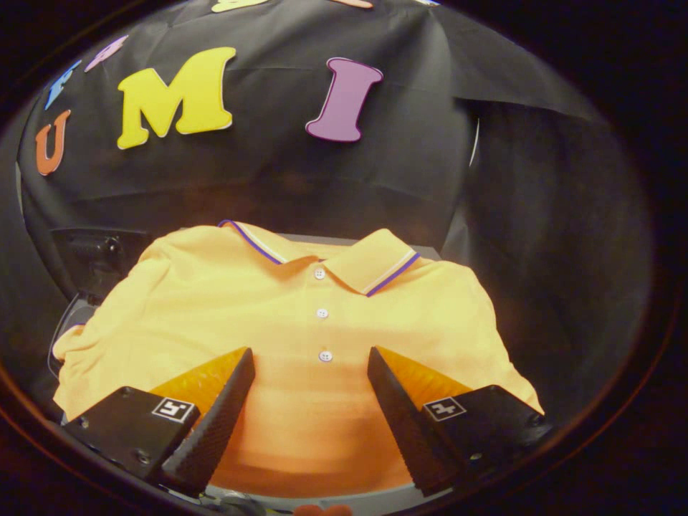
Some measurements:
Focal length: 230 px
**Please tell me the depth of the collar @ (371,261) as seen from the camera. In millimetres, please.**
172 mm

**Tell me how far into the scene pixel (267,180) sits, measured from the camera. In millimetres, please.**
545 mm

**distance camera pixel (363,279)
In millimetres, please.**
170 mm

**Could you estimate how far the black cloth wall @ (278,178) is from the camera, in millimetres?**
547 mm

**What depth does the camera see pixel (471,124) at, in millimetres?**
420 mm

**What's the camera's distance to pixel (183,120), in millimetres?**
361 mm

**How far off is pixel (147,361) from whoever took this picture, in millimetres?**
92 mm

